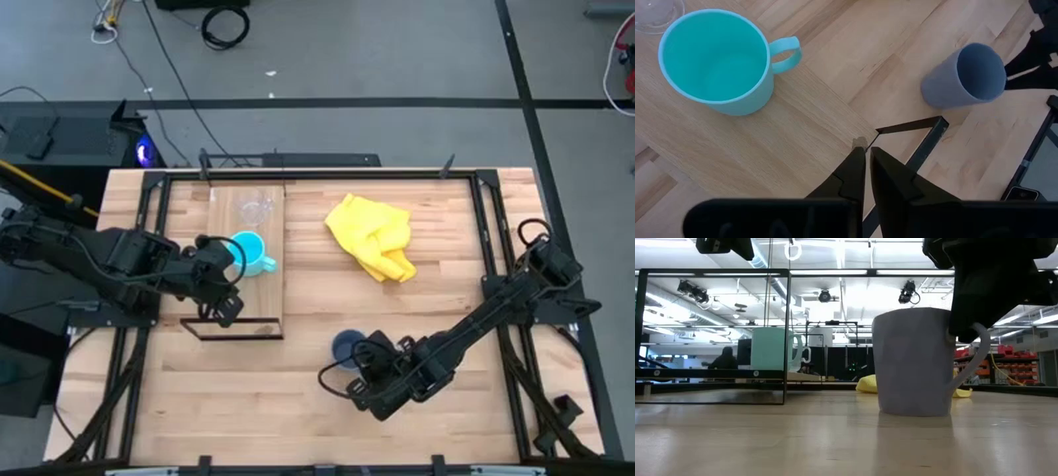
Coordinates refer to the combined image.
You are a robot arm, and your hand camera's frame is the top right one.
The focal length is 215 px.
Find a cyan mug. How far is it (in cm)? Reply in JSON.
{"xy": [717, 60], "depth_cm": 24.9}
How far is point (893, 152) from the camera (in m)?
0.366
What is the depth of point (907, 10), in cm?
40.5
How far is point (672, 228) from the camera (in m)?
0.270
